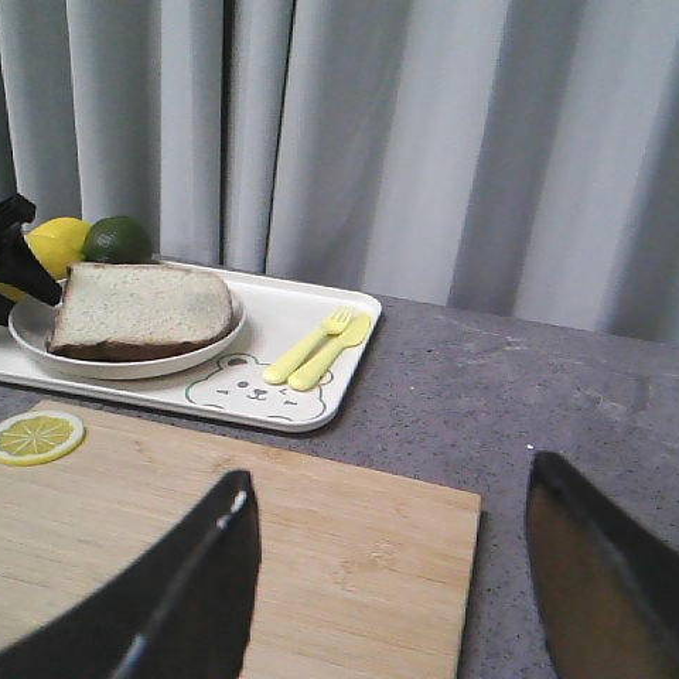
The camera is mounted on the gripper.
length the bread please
About 137 mm, I think.
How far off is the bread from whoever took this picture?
Depth: 576 mm.
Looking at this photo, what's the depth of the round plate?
I'd say 608 mm.
